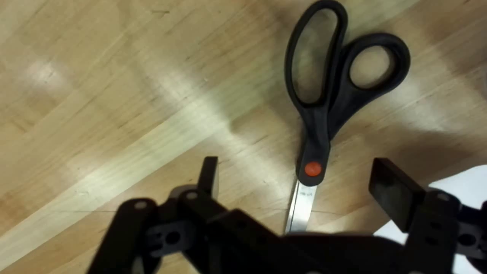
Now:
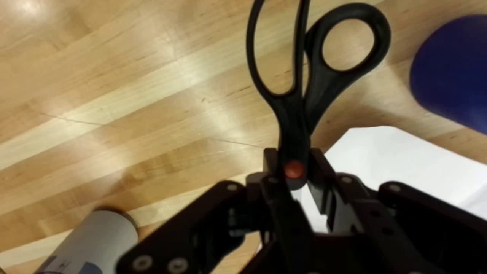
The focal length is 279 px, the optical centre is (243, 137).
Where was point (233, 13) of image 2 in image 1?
[227, 49]
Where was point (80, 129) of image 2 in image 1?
[68, 220]
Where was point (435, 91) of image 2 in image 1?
out of view
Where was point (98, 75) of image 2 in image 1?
[76, 153]
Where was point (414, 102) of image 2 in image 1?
out of view
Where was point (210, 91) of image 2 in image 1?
[216, 151]
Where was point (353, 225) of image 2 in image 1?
on the gripper
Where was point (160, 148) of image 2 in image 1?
hidden
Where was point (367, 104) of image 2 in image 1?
[433, 134]
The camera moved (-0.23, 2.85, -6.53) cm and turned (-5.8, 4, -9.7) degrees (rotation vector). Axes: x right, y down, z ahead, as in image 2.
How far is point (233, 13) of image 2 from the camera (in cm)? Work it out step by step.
Match in image 1: (227, 49)
Lens distortion: small
Corrected for the turn = (227, 49) rotated by (5.8, -4, 9.7) degrees = (225, 13)
Shift in x = 225 - 233 = -8 px, too small to triangulate
Estimated depth: about 23.7 cm
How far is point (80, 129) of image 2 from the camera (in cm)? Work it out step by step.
Match in image 1: (68, 220)
Lens distortion: small
Corrected for the turn = (68, 220) rotated by (5.8, -4, 9.7) degrees = (34, 161)
Shift in x = 34 - 80 = -46 px
Pixels from centre = 34 - 243 = -209 px
Depth = (focal length * move right - pixels from centre * move ahead) / shift = (279 * (-0.23) - (-209) * (-6.53)) / (-46) = (-64.17 - 1364.77) / (-46) = -1428.94 / (-46) = 31.1 cm
